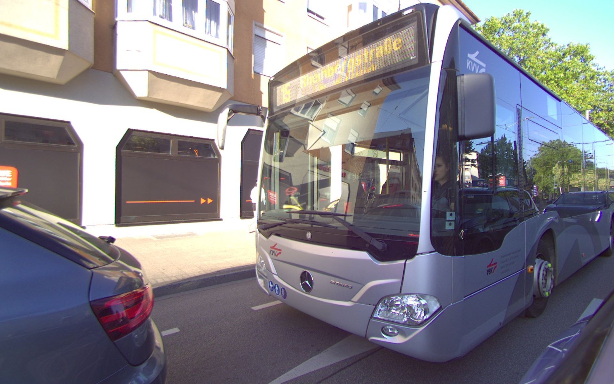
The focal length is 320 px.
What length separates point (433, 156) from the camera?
7.18 ft

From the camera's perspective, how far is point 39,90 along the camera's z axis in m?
7.07

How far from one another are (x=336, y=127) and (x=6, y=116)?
7.54 meters

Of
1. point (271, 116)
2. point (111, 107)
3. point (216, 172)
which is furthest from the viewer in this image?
point (216, 172)

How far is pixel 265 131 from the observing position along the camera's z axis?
4014mm

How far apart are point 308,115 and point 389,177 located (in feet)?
5.73

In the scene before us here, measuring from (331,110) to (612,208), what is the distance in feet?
25.5

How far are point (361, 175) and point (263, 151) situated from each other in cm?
127

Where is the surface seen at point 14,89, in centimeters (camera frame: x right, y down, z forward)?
(-617, -203, 679)

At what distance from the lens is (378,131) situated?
2869mm

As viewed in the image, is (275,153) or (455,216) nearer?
(455,216)

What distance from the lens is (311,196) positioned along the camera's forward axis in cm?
471

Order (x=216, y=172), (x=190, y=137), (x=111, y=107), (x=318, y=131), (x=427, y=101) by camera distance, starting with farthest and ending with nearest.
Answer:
(x=216, y=172)
(x=190, y=137)
(x=111, y=107)
(x=318, y=131)
(x=427, y=101)

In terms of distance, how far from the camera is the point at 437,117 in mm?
2228

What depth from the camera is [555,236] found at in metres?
4.20

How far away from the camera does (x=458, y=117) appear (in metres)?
2.32

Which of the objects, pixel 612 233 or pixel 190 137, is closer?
pixel 612 233

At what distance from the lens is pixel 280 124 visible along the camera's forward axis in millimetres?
4036

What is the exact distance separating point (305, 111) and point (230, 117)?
3.67 feet

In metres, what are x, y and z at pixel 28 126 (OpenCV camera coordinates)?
(-6.42, -1.40, 7.44)

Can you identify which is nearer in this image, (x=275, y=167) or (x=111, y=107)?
(x=275, y=167)

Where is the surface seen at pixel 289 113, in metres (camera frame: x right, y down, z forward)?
(-0.15, -0.83, 3.65)

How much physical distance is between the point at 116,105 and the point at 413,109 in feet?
26.2
